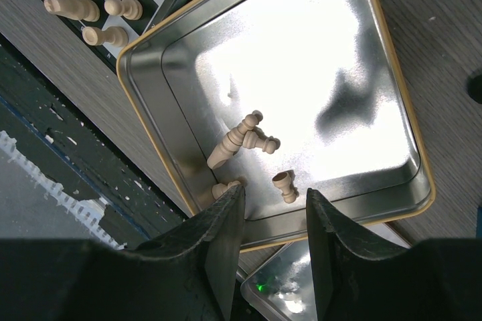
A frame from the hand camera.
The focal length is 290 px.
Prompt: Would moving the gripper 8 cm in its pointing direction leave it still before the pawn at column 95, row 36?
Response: yes

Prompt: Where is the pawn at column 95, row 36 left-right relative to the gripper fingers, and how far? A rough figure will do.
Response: left: 14 cm

